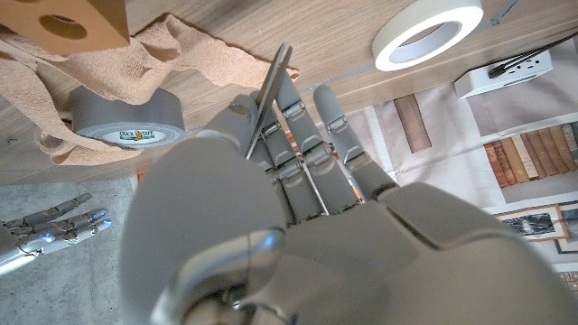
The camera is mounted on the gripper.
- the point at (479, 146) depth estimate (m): 0.497
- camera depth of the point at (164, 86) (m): 0.282
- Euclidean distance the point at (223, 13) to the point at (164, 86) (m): 0.149
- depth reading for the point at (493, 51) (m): 0.391
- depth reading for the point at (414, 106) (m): 0.549
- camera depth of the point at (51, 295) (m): 0.697
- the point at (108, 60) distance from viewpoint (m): 0.196
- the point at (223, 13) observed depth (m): 0.187
